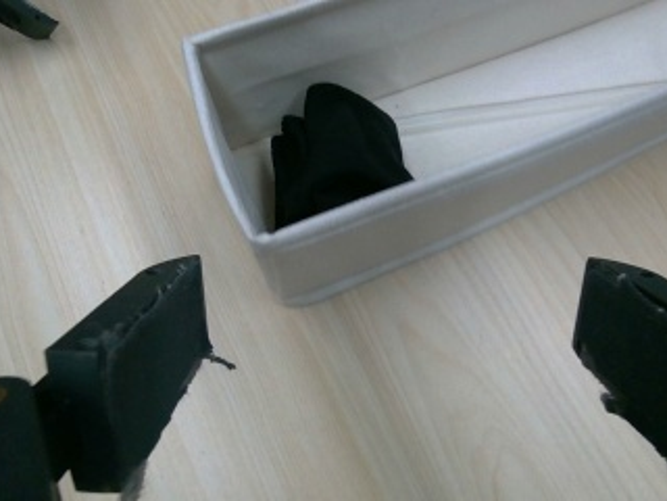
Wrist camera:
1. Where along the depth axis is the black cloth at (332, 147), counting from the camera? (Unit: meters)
0.236
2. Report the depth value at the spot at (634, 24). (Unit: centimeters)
32.7
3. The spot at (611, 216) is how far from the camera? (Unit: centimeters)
29.0
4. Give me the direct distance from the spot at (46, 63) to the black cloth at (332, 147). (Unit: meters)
0.209
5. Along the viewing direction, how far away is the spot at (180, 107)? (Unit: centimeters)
29.8
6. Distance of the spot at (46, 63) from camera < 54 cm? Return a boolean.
true
